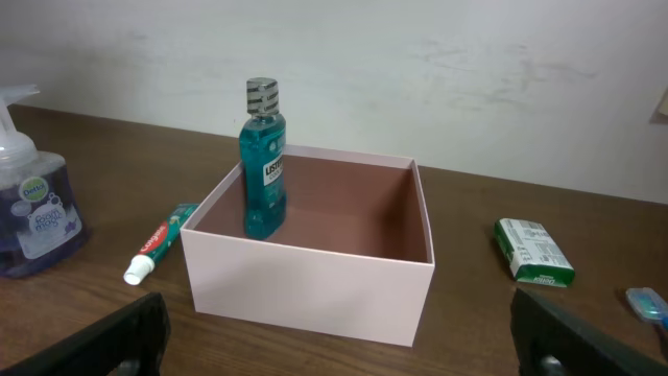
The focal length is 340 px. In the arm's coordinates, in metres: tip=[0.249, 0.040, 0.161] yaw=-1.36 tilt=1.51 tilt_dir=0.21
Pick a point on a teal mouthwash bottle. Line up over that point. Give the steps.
Teal mouthwash bottle: pixel (263, 132)
Where the gripper would land: below the image
Gap right in the image ≈ -0.066 m
Gap up in the image ≈ 0.251 m
Image right, in the arm's axes = (cos(yaw), sin(yaw)) = (cos(-1.36), sin(-1.36)) = (0.209, -0.978)
Image up, in the arm's axes = (-sin(yaw), cos(yaw)) = (0.978, 0.209)
Move = gap right * image right + gap up * image up = -0.066 * (0.209, -0.978) + 0.251 * (0.978, 0.209) = (0.232, 0.117) m
New position = tip + move = (0.249, 0.040) + (0.232, 0.117) = (0.481, 0.157) m
Distance to move = sqrt(0.232^2 + 0.117^2) = 0.260 m
Lined up before moving (within 0.02 m)? 0.260 >= 0.02, so no
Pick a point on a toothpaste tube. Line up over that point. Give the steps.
Toothpaste tube: pixel (151, 254)
Where the gripper would land: below the image
Gap right in the image ≈ -0.172 m
Gap up in the image ≈ 0.197 m
Image right, in the arm's axes = (cos(yaw), sin(yaw)) = (cos(-1.36), sin(-1.36)) = (0.209, -0.978)
Image up, in the arm's axes = (-sin(yaw), cos(yaw)) = (0.978, 0.209)
Move = gap right * image right + gap up * image up = -0.172 * (0.209, -0.978) + 0.197 * (0.978, 0.209) = (0.157, 0.209) m
New position = tip + move = (0.249, 0.040) + (0.157, 0.209) = (0.406, 0.249) m
Distance to move = sqrt(0.157^2 + 0.209^2) = 0.261 m
Lined up before moving (within 0.02 m)? 0.261 >= 0.02, so no
